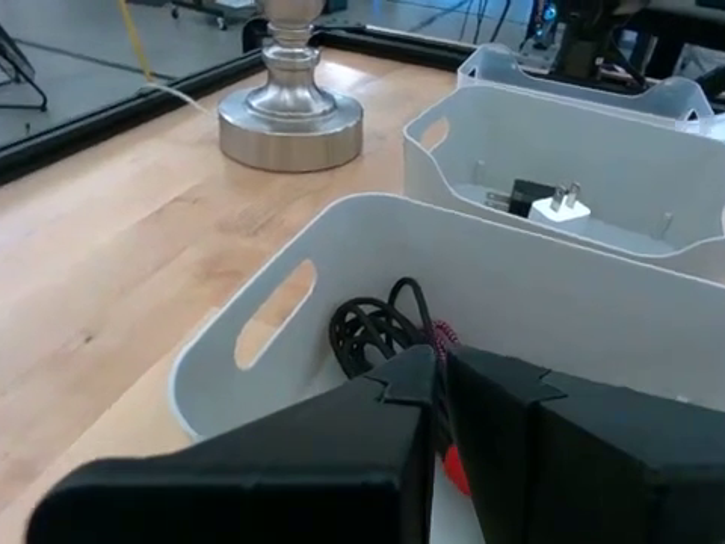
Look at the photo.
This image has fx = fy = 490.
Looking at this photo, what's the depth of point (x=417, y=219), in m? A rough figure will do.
roughly 0.21 metres
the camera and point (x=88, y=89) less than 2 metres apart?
no
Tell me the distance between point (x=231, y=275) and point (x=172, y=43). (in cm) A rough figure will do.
roughly 333 centimetres
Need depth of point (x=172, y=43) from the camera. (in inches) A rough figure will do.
roughly 122 inches
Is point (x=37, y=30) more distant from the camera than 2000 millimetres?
yes
